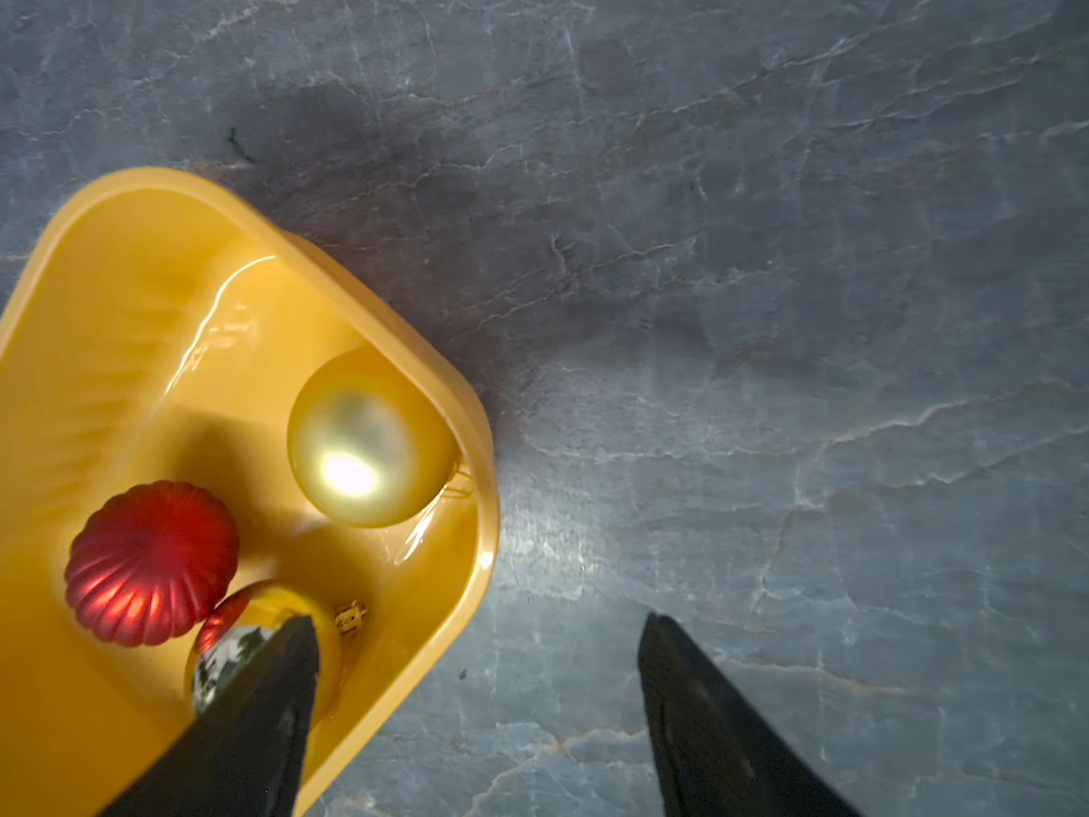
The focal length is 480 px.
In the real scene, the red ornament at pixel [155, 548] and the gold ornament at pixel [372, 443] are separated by 0.100 m, point to point.
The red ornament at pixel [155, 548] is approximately 0.055 m in width.
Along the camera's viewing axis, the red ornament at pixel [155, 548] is 0.180 m out.
